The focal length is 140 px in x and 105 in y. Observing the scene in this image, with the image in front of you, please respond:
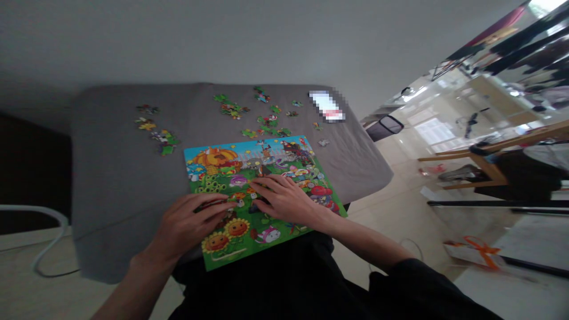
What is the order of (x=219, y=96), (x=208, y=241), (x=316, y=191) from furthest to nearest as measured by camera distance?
(x=219, y=96)
(x=316, y=191)
(x=208, y=241)

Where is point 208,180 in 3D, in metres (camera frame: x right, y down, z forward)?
(-0.163, 0.052, 0.291)

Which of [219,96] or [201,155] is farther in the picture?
[219,96]

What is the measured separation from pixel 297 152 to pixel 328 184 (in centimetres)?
13.7

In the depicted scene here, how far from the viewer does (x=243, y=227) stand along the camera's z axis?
0.885 ft

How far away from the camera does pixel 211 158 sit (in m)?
0.311

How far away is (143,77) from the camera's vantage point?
1.160ft

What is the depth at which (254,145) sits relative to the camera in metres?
0.355

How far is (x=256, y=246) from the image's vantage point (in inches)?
10.23

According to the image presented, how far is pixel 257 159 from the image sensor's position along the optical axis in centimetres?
34.0

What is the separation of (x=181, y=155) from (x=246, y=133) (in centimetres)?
15.7

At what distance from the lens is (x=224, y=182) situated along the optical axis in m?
0.297

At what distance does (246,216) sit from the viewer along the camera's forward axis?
11.03 inches

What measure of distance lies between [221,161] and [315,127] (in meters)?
0.291

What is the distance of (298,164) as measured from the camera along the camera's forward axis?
1.184ft

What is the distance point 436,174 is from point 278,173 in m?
1.771

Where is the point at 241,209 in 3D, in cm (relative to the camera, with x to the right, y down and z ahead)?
(-9.3, 12.8, 28.2)

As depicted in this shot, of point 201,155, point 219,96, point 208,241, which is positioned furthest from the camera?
point 219,96

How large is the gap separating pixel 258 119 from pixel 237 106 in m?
0.072

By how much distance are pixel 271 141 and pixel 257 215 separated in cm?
23.0

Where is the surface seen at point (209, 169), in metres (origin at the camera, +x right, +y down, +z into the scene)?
(-0.167, 0.024, 0.300)

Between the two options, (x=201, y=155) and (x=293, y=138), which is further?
(x=293, y=138)
